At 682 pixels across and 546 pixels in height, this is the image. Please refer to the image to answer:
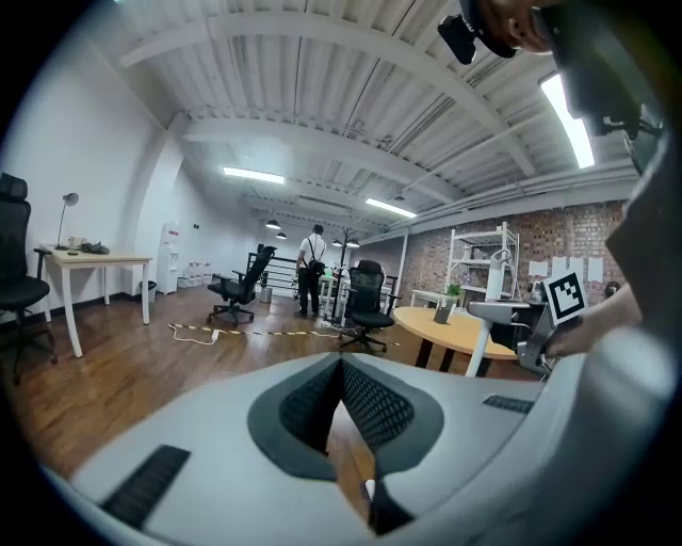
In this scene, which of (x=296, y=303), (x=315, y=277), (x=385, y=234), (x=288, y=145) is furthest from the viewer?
(x=385, y=234)

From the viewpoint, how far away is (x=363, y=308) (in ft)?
11.759

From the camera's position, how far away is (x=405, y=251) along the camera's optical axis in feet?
27.798

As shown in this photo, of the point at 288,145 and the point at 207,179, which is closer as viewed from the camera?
the point at 288,145

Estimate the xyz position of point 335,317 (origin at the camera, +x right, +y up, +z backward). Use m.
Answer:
(-0.306, -1.638, -5.283)

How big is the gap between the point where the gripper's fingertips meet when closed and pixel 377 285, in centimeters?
374.7

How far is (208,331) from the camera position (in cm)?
255.7

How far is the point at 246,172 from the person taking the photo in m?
4.173

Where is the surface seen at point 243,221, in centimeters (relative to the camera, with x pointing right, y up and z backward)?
(-660.8, 309.9, -941.4)

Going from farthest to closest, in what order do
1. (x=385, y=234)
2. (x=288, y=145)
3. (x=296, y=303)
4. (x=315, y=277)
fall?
1. (x=385, y=234)
2. (x=296, y=303)
3. (x=315, y=277)
4. (x=288, y=145)

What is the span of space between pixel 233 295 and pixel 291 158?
4805 mm

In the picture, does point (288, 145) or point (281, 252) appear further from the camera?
point (281, 252)

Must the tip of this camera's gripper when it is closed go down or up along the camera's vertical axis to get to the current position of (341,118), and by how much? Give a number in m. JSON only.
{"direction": "up", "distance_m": 3.599}

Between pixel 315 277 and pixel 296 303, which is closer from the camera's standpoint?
pixel 315 277

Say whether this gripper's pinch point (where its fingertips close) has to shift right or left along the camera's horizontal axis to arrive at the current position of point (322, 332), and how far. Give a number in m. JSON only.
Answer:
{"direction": "left", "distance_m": 0.566}

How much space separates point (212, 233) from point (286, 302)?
505.0 cm

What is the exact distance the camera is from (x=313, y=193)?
700.5cm

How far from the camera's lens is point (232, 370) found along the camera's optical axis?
1.809 metres

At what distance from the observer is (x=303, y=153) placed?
14.872ft

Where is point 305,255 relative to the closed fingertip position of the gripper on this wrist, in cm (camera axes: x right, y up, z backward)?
(-115.2, 43.8, -455.6)

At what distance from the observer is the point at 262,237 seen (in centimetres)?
960.7

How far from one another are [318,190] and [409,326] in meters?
7.161

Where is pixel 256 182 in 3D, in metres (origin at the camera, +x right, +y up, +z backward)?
(-4.196, 4.088, -6.653)

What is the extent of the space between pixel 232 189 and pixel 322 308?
795.8 cm

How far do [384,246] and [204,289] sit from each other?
9648 mm

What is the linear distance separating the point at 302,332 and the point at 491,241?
242.21 inches

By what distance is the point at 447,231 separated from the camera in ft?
20.397
